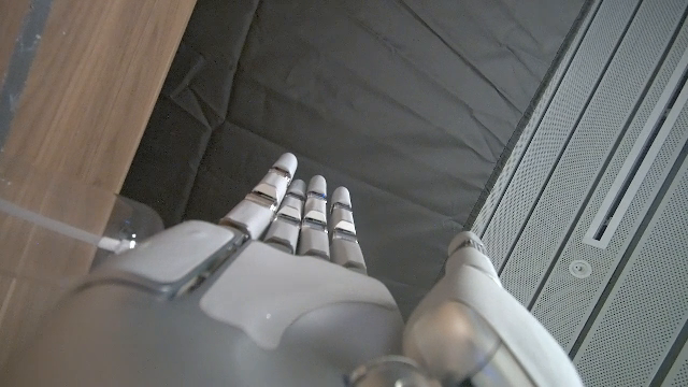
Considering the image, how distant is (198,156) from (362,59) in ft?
1.52

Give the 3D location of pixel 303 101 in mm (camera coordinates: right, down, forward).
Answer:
(-111, -232, 598)

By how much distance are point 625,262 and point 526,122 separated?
80.4 cm

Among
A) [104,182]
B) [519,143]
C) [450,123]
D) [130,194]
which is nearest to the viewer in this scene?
[104,182]

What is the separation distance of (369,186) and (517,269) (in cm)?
87.4

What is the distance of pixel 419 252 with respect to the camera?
85.0 cm

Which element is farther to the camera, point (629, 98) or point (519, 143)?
point (629, 98)

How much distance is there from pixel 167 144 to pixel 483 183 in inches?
38.08

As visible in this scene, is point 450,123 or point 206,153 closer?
point 206,153

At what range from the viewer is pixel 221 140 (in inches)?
21.80

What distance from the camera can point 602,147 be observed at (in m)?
1.02

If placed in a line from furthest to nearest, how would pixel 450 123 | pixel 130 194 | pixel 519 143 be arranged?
pixel 519 143
pixel 450 123
pixel 130 194

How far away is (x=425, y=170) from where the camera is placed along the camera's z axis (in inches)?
30.64

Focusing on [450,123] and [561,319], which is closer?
[450,123]

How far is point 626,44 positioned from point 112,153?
1689 mm

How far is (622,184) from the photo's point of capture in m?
1.02

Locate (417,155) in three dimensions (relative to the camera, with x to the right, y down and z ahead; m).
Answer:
(0.220, -0.136, 0.755)

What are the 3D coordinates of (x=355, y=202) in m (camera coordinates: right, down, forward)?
(0.021, 0.002, 0.714)

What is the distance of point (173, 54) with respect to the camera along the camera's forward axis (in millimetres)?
471

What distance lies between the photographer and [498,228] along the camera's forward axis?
1066mm

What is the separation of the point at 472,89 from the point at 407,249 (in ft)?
1.74

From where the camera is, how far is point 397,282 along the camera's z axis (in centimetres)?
84.4

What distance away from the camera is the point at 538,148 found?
100.8 cm
